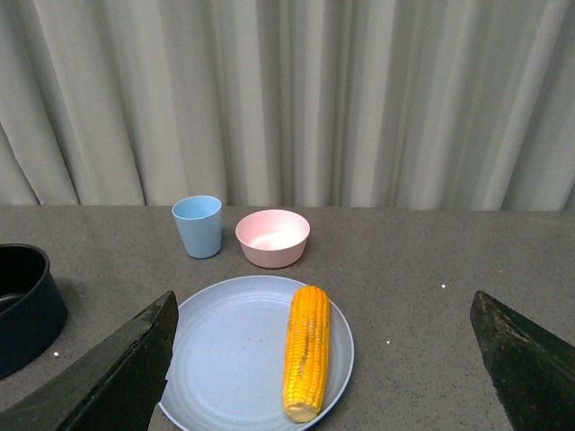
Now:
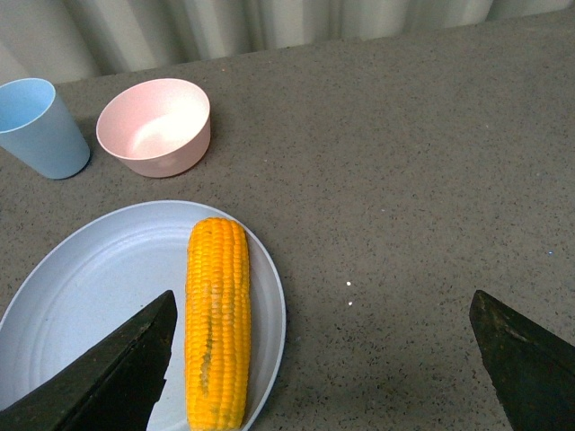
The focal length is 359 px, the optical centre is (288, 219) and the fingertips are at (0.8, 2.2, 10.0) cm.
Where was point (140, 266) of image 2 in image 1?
[250, 315]
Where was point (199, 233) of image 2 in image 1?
[301, 291]
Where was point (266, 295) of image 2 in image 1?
[338, 345]
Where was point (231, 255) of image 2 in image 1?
[322, 307]
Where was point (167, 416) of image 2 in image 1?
[263, 406]
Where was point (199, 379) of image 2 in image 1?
[297, 371]
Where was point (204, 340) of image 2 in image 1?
[302, 349]
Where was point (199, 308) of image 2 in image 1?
[299, 331]
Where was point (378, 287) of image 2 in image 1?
[418, 357]
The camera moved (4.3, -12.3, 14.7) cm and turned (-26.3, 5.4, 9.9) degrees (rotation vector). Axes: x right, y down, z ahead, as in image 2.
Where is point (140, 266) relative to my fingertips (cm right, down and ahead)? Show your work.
Same point in image 1: (250, 315)
Lens distortion: small
With the camera's turn undone = (250, 315) rotated by (26.3, -5.4, -9.9) degrees = (219, 156)
Parallax in y = 156 - 266 = -110 px
Pixels from centre = 156 - 219 = -63 px
Depth = (focal length * move down - pixels from centre * move ahead) / parallax = (359 * (-12.3) - (-63) * 14.7) / (-110) = (-4415.7 - (-926.1)) / (-110) = -3489.6 / (-110) = 31.7 cm
Right of the camera = (x - centre x) * depth / focal length = (140 - 288) * 31.7 / 359 = -13.1 cm
Down from the camera = (y - centre y) * depth / focal length = (266 - 219) * 31.7 / 359 = 4.2 cm
From the fingertips = (right, down, depth) - fingertips = (-13.1, 4.2, 31.7) - (0.8, 2.2, 10.0) = (-13.9, 2.0, 21.7) cm
Is that point where the fingertips would close? no
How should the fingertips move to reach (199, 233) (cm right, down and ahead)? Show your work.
Same point in image 1: (301, 291)
Lens distortion: small
With the camera's turn undone = (301, 291) rotated by (26.3, -5.4, -9.9) degrees = (264, 123)
Parallax in y = 123 - 233 = -110 px
Pixels from centre = 123 - 219 = -96 px
Depth = (focal length * move down - pixels from centre * move ahead) / parallax = (359 * (-12.3) - (-96) * 14.7) / (-110) = (-4415.7 - (-1411.2)) / (-110) = -3004.5 / (-110) = 27.3 cm
Right of the camera = (x - centre x) * depth / focal length = (199 - 288) * 27.3 / 359 = -6.8 cm
Down from the camera = (y - centre y) * depth / focal length = (233 - 219) * 27.3 / 359 = 1.1 cm
From the fingertips = (right, down, depth) - fingertips = (-6.8, 1.1, 27.3) - (0.8, 2.2, 10.0) = (-7.6, -1.1, 17.3) cm
Is that point where the fingertips would close? no
